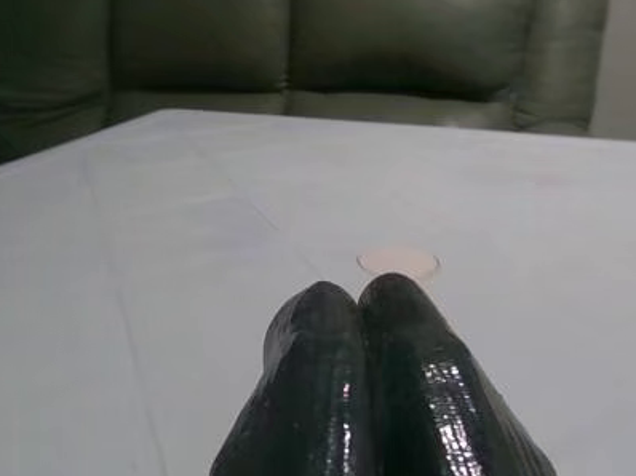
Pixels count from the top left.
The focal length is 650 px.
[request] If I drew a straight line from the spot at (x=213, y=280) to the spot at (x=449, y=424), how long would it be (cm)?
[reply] My estimate is 30.8 cm.
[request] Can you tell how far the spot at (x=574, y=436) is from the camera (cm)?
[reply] The spot at (x=574, y=436) sits about 24.0 cm away.
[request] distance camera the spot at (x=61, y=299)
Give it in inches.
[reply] 13.3 in.
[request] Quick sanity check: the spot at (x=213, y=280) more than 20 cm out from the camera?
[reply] yes
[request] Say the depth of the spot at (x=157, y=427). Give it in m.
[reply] That's 0.240 m.
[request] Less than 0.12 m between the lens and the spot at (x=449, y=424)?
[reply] yes
